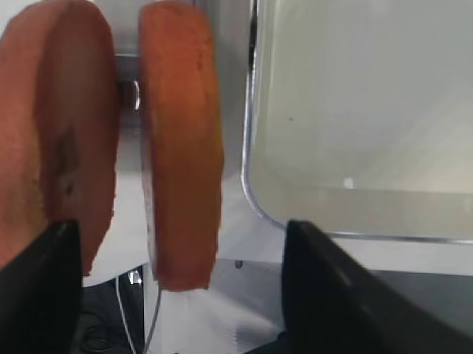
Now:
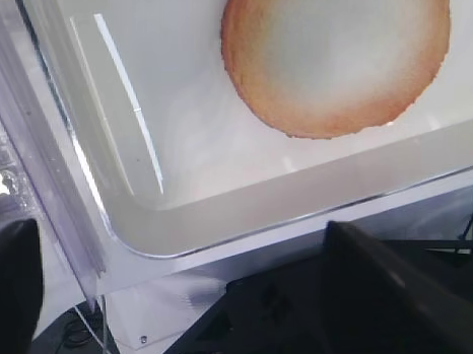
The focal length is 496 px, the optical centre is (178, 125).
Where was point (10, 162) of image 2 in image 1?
hidden
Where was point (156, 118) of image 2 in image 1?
[327, 81]
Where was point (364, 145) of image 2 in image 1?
out of view
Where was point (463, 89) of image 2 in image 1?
out of view
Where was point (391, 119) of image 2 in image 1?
out of view
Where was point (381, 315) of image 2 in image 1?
on the gripper
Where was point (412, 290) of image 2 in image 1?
on the gripper
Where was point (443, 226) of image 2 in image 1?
out of view
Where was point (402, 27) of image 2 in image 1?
out of view
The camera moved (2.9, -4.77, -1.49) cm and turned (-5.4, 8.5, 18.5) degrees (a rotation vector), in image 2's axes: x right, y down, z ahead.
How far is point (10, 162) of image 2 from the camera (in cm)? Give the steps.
Same point in image 1: hidden, so can't triangulate
Estimated depth ~ 21.9 cm
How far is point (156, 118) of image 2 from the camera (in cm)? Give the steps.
Same point in image 1: (327, 81)
Lens distortion: small
With the camera's turn undone = (327, 81) rotated by (5.4, -8.5, -18.5) degrees = (224, 3)
Disparity in y = 3 - 118 = -115 px
Pixels from centre = 3 - 125 = -122 px
Depth = (focal length * move down - pixels from centre * move ahead) / disparity = (496 * (-4.77) - (-122) * (-1.49)) / (-115) = (-2365.92 - 181.78) / (-115) = -2547.7 / (-115) = 22.2 cm
